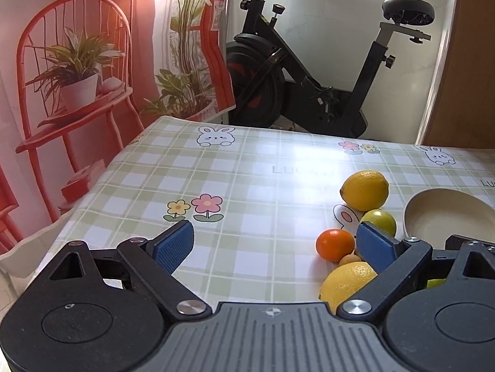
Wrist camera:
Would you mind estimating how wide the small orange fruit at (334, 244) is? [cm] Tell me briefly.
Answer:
About 4.0 centimeters, judging by the image.
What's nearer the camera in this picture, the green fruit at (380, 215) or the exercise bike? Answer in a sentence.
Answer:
That's the green fruit.
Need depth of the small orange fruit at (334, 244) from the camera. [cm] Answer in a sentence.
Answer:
I'd estimate 28.1 centimeters.
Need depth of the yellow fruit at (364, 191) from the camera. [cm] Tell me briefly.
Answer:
34.2 centimeters or so.
